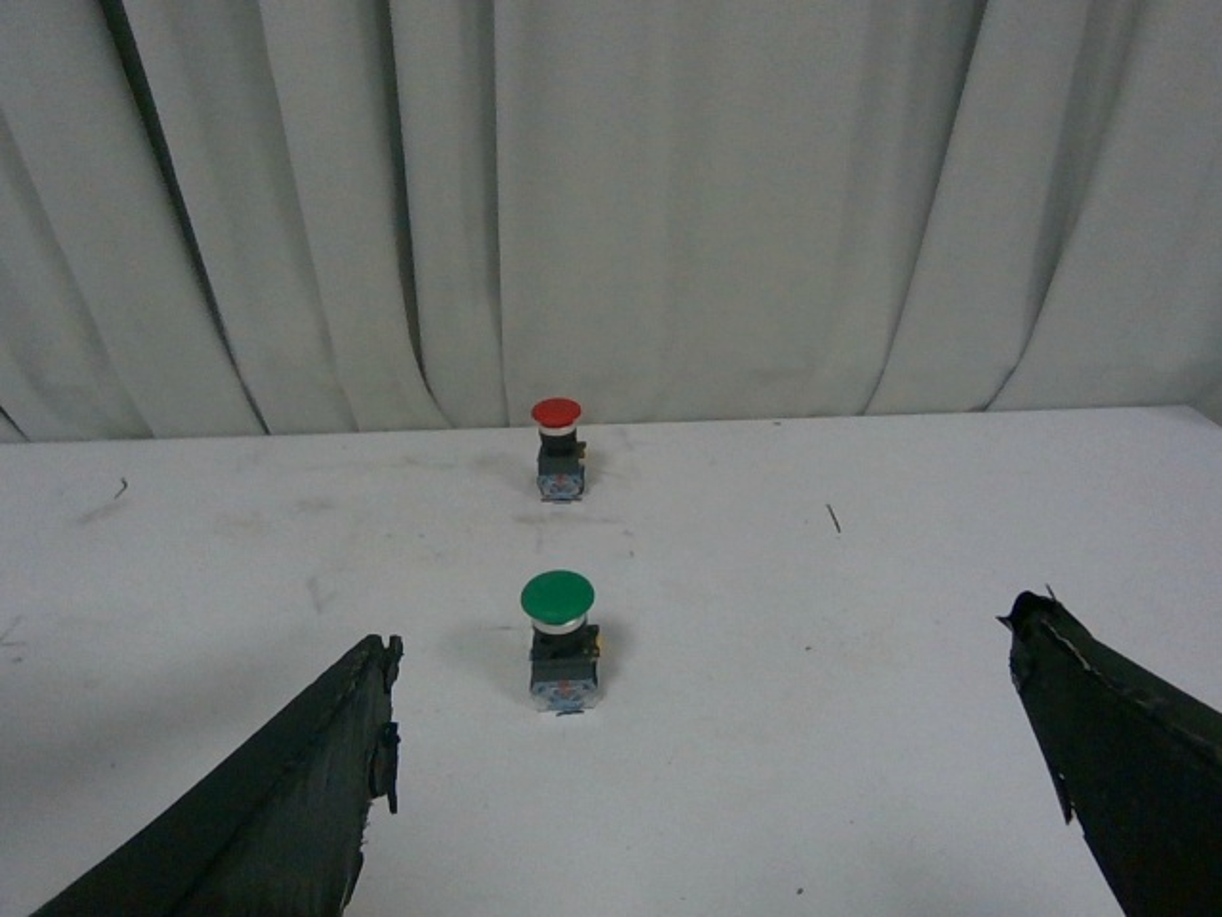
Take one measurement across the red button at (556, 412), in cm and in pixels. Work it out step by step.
Real size ≈ 3.6 cm
Edge pixels: (531, 412), (579, 412)
Size in the image = 579 - 531 = 48 px
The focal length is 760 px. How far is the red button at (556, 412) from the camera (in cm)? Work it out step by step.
Depth = focal length × real size / size in the image = 760 × 3.6 / 48 = 57.0 cm
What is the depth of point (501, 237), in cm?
58.3
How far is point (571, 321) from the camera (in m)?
0.63
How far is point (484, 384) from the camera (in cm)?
67.6
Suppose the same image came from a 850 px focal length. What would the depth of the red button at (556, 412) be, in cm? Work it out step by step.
Depth = focal length × real size / size in the image = 850 × 3.6 / 48 = 63.8 cm
